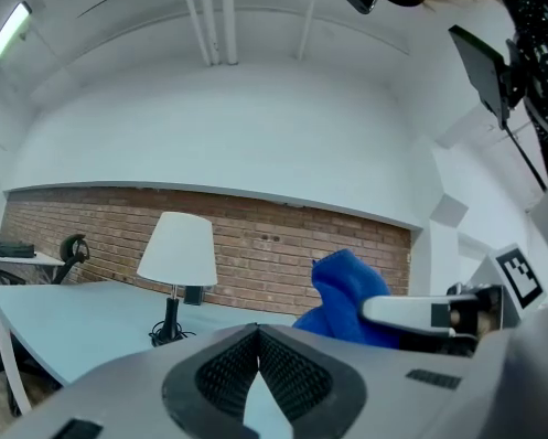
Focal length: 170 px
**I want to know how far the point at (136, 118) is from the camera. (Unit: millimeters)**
approximately 1021 millimeters

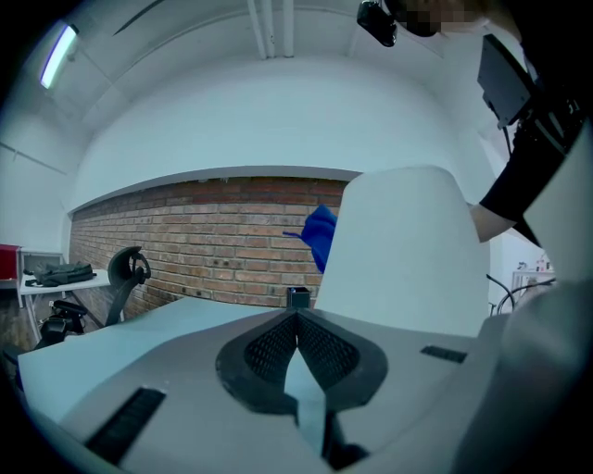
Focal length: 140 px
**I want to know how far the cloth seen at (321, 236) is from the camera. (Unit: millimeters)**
approximately 262 millimeters

